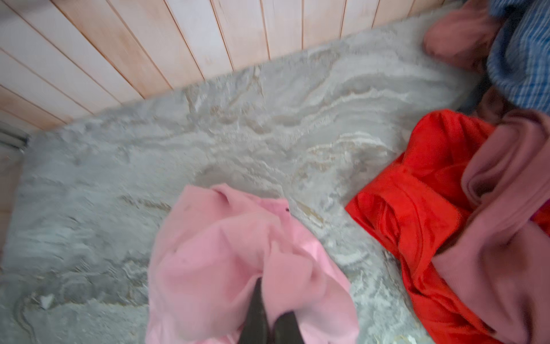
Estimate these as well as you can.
From the lens, the spot at column 66, row 275 is about 29.4 centimetres away.
From the viewpoint of this photo, the spot at column 444, row 21 is 28.7 centimetres away.
The distance from the spot at column 460, row 148 to the spot at column 104, row 209 is 51.2 centimetres.
Between the spot at column 104, row 209 and the spot at column 425, row 318, the lens is nearest to the spot at column 425, row 318.
The range from the camera to the spot at column 73, row 48 is 30.9 centimetres.
For the spot at column 460, row 148 versus the spot at column 161, row 44, closer to the camera is the spot at column 460, row 148.
